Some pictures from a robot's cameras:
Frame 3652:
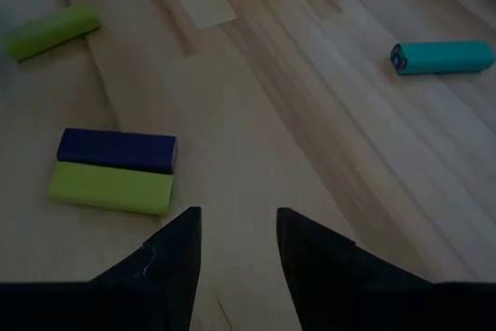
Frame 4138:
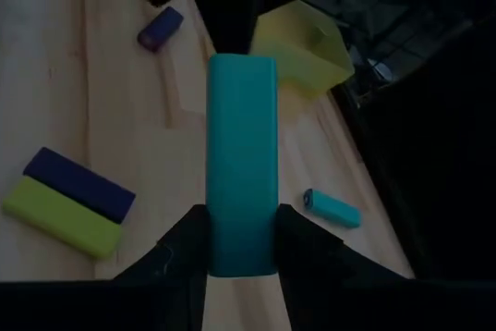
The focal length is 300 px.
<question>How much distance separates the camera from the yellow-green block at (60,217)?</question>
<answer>198mm or so.</answer>
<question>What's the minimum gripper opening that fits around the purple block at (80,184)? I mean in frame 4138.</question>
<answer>Somewhere near 24mm.</answer>
